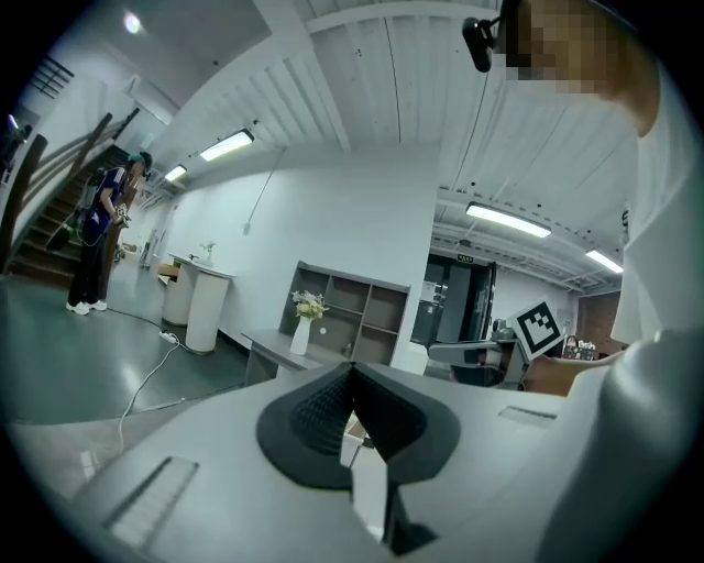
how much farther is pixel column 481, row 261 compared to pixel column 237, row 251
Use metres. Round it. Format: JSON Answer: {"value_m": 1.3}
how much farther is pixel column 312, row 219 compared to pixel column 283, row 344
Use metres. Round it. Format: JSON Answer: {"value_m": 0.5}
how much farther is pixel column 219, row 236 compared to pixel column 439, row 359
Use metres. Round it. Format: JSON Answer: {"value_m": 1.6}
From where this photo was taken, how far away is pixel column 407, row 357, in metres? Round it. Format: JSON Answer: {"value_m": 1.4}
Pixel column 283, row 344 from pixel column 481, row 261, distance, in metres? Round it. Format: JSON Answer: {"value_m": 3.9}
